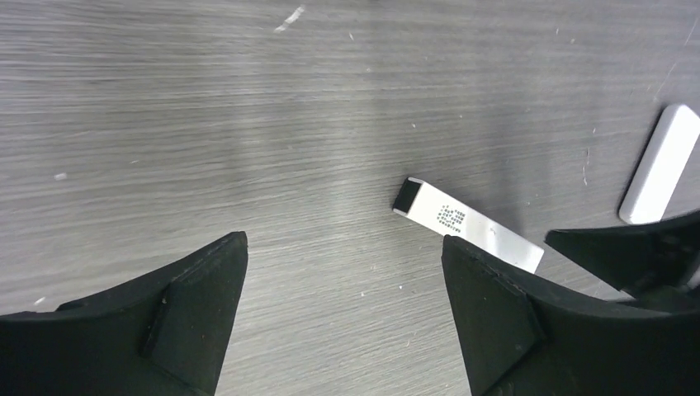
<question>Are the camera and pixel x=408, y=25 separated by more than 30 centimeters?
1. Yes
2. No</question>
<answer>2.</answer>
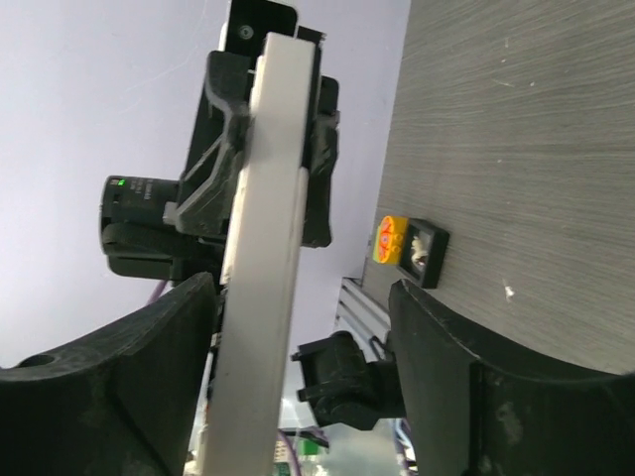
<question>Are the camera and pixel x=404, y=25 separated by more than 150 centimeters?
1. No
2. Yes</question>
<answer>1.</answer>
